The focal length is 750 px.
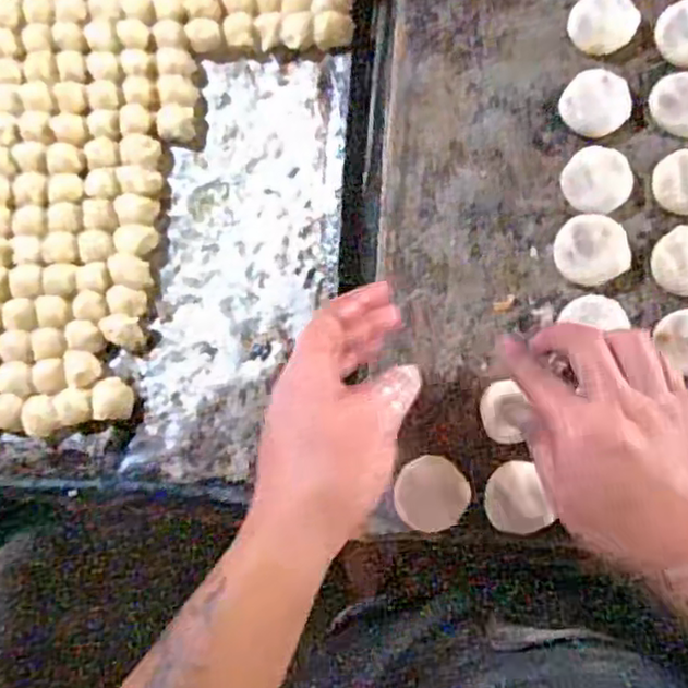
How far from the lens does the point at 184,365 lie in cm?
58.7

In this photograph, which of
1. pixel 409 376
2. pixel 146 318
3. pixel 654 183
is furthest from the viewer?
pixel 146 318

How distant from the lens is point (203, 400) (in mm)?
583

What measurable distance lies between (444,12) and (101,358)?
367mm

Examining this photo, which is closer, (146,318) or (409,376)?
(409,376)

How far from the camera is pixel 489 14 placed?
54.9 cm

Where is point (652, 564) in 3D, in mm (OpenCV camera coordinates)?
(169, 119, 412)

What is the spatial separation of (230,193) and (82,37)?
169 mm

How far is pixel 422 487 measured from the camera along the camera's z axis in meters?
0.51

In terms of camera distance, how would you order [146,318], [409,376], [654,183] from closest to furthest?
[409,376] → [654,183] → [146,318]

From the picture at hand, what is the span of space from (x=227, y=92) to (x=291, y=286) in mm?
169

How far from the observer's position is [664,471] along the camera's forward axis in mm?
427

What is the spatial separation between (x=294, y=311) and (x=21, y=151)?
25.2 centimetres

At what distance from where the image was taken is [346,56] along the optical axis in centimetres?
58.7

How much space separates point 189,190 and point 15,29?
18.7cm

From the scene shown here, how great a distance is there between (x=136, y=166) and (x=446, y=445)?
0.33 meters

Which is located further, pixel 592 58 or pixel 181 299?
pixel 181 299

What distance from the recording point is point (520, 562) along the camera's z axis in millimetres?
432

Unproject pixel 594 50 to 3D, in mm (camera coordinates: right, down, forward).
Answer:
(179, -211, 526)

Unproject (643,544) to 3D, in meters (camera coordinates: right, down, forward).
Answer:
(0.166, 0.110, 0.417)

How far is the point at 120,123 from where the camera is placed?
59.7 centimetres

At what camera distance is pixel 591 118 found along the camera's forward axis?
0.52 metres

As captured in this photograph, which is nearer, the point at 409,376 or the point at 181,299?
the point at 409,376
